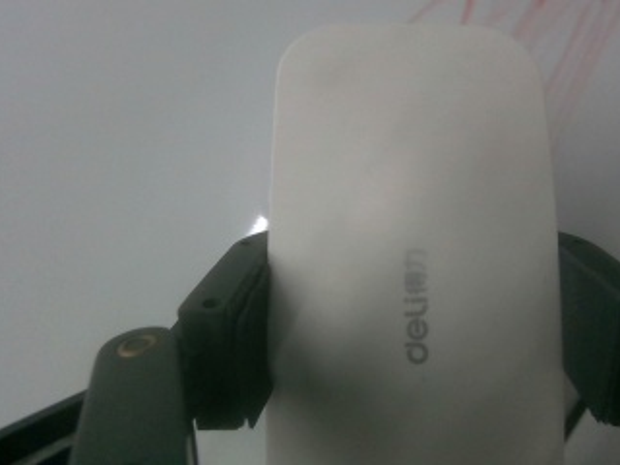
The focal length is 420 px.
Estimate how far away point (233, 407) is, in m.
0.070
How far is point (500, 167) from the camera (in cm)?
8.8
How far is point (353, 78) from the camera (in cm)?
9.1
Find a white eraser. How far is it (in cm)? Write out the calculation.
Position in the image: (415, 334)
Endpoints: (270, 245), (555, 245)
Span in pixels = 555 - 270 = 285 px
Physical span ~ 5.7 cm
Depth = focal length * physical span / span in pixels = 420 * 5.7 / 285 = 8.4 cm
